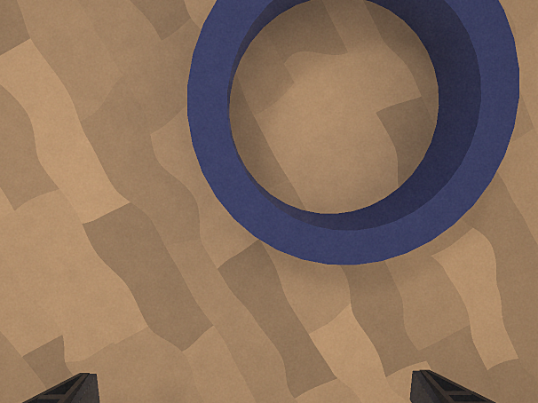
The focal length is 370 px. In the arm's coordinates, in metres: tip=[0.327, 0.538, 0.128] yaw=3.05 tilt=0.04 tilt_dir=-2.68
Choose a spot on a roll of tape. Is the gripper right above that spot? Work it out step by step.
Roll of tape: at (449, 161)
Where the gripper would land: (251, 325)
Error right in the picture ≈ 0.065 m
Error up in the picture ≈ 0.066 m
Picture right, in the arm's axes = (cos(yaw), sin(yaw)) = (cos(3.05), sin(3.05)) = (-0.996, 0.091)
Picture up, in the arm's axes = (-sin(yaw), cos(yaw)) = (-0.091, -0.996)
Move = error right × picture right + error up × picture up = 0.065 × (-0.996, 0.091) + 0.066 × (-0.091, -0.996) = (-0.071, -0.060) m
Goal = tip + move = (0.327, 0.538) + (-0.071, -0.060) = (0.256, 0.478) m
Distance to move = √((-0.071)² + (-0.060)²) = 0.093 m
Lined up (within 0.02 m)? 0.093 ≥ 0.02, so no
